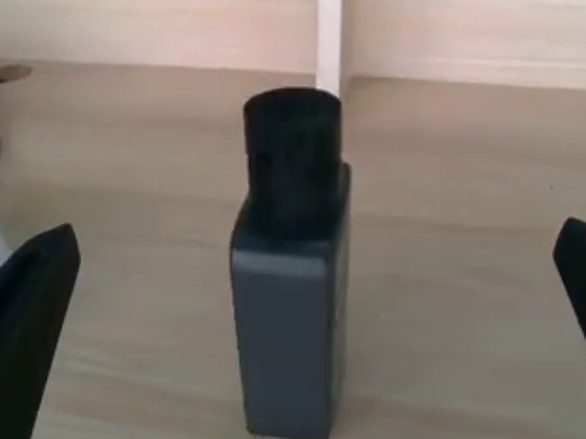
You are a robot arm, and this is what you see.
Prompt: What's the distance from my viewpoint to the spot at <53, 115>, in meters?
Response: 0.529 meters or so.

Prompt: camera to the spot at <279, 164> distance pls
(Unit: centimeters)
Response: Estimated at 19.4 centimeters.

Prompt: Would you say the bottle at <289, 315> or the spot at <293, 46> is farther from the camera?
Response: The spot at <293, 46> is the more distant one.

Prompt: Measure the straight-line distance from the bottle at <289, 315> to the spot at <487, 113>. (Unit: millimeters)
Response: About 331 millimeters apart.

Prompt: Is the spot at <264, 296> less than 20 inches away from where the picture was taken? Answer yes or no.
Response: yes

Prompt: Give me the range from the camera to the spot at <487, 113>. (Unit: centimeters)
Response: Roughly 48.2 centimeters from the viewpoint.

